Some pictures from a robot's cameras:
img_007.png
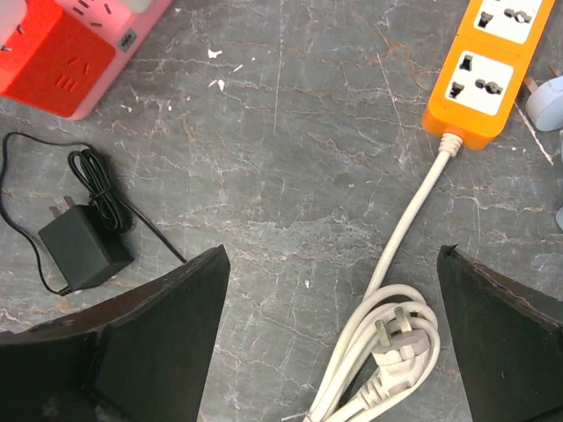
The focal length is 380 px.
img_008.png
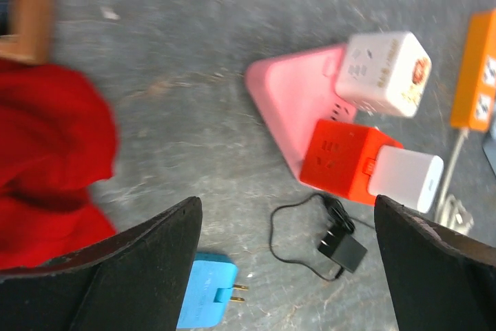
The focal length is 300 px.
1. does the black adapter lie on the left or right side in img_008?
right
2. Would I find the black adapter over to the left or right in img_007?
left
